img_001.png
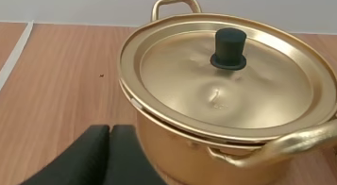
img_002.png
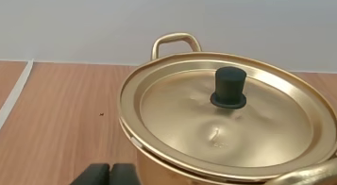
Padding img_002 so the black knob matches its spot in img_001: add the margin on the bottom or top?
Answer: bottom
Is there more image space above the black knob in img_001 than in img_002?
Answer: no
